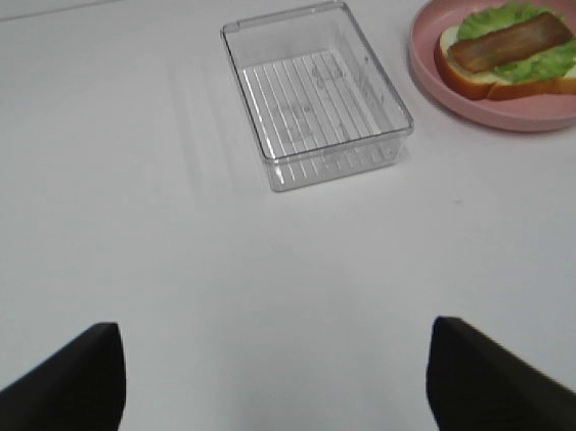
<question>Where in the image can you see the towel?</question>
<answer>no towel visible</answer>
<question>What's the approach-axis offset to the plate from the fingertips? Answer in meters.</question>
<answer>0.364 meters</answer>
